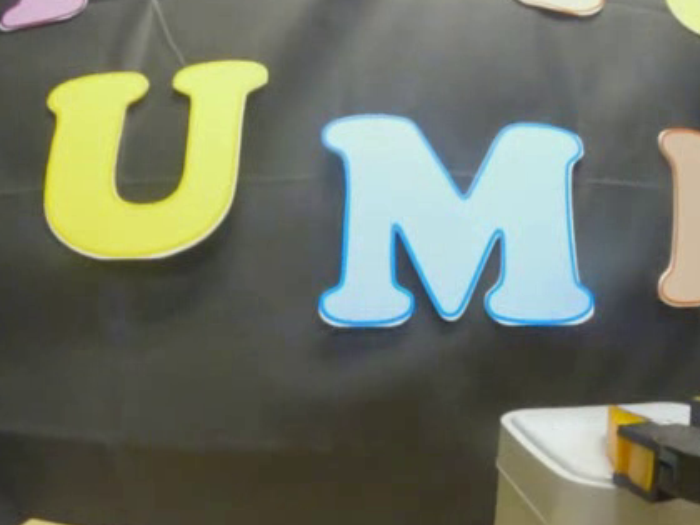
How much distance separates the camera from the spot at pixel (264,80) in centimeters?
Answer:
76.5
The white garbage bin @ (585,509) closer than 21 centimetres to the lens?
Answer:
no
What's the distance to the spot at pixel (407,187) from the camera position in centimeters?
Answer:
74.5
Can you tell how far the spot at pixel (282,15) is from the camera in centimeters?
Answer:
78.8
Estimate how far from the lens the spot at pixel (200,339) is. Give it in centimeters.
Answer:
71.9
